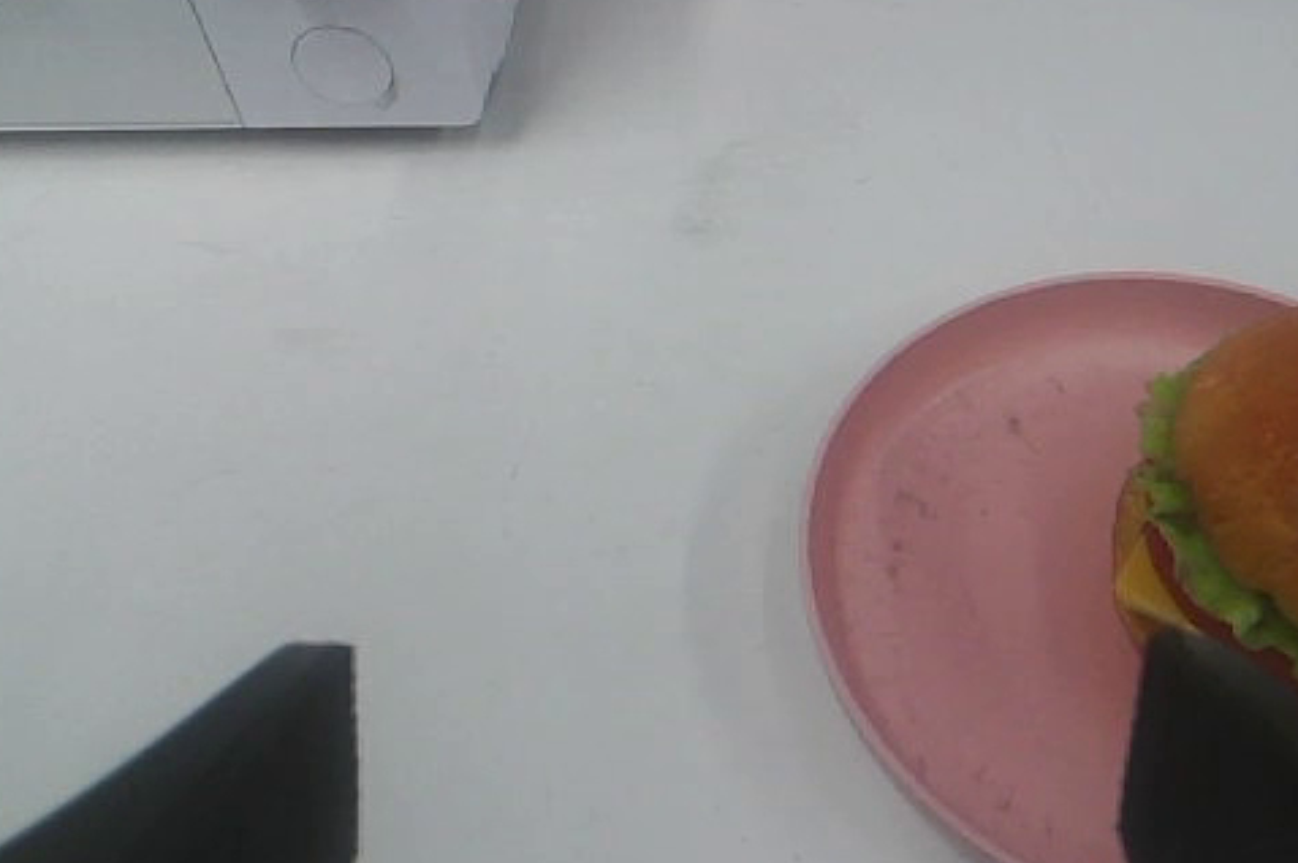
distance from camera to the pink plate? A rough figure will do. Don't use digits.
Seventeen inches
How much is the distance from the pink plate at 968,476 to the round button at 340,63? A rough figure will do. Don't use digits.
Eleven inches
